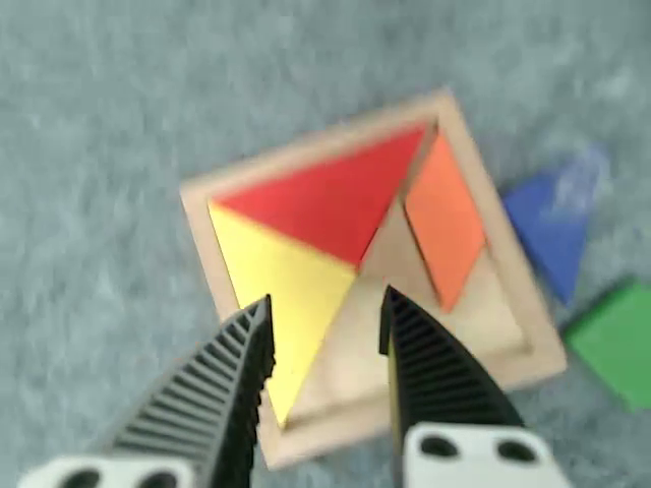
Seen from the camera, the table seen at [103, 102] lies at a depth of 0.209 m.
Measured from the camera, the tray seen at [336, 145] is 0.188 m away.
Of the two, the seated yellow triangle seen at [280, 276] and the spot at [397, 386], the one nearest the camera is the spot at [397, 386].
The real-world distance between the spot at [158, 157] and the table seen at [103, 102] is approximately 0.038 m.
The Euclidean distance from the tray seen at [336, 145] to the seated yellow triangle seen at [280, 276] measures 0.058 m.
The depth of the spot at [613, 428] is 0.170 m.
By my estimate, the spot at [158, 157] is 0.204 m from the camera.
